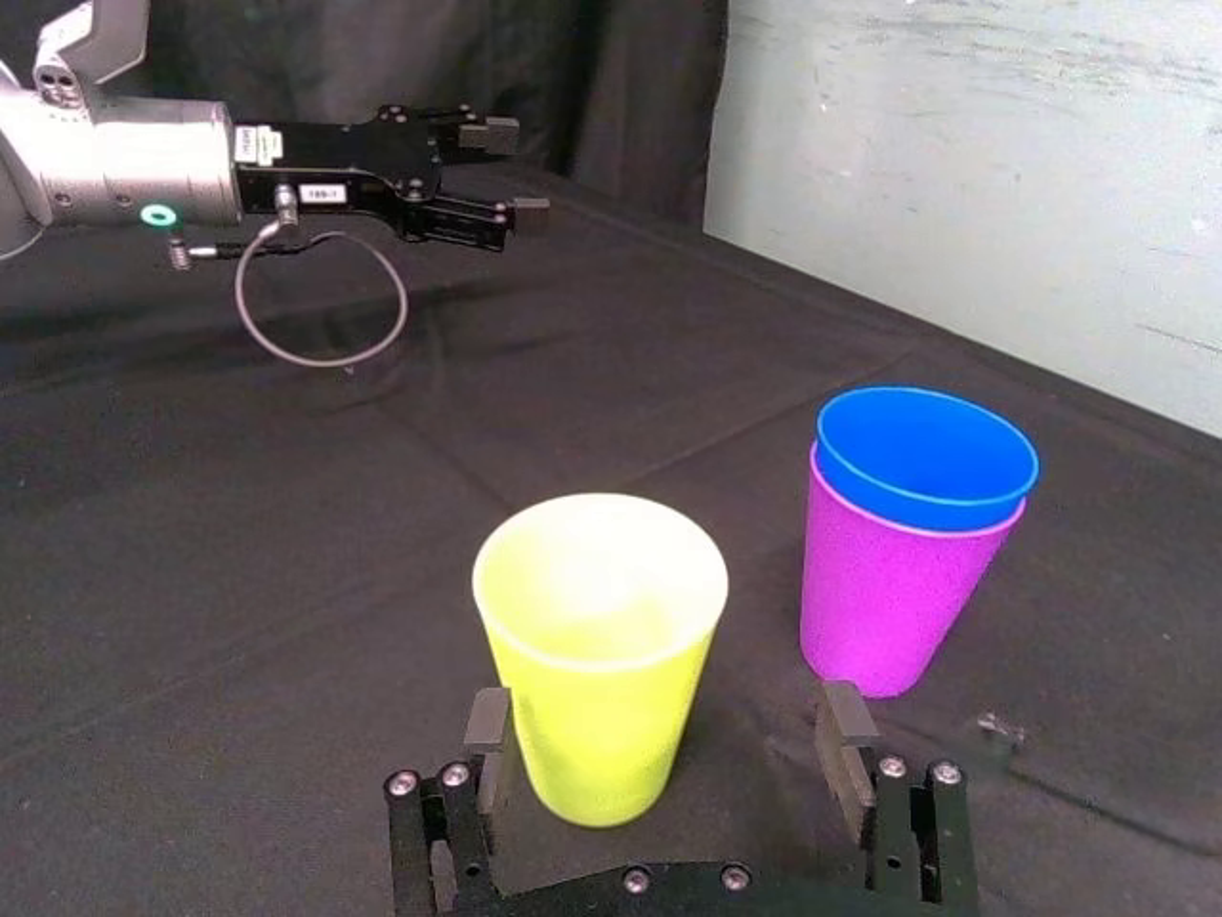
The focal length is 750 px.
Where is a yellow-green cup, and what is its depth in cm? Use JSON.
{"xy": [600, 587], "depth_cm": 22.5}
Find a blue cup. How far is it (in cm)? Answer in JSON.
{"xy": [919, 457], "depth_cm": 26.0}
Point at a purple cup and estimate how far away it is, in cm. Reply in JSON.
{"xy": [888, 587], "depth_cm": 22.1}
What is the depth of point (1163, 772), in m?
0.238
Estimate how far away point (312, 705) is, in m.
0.252
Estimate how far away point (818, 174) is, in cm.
87.5
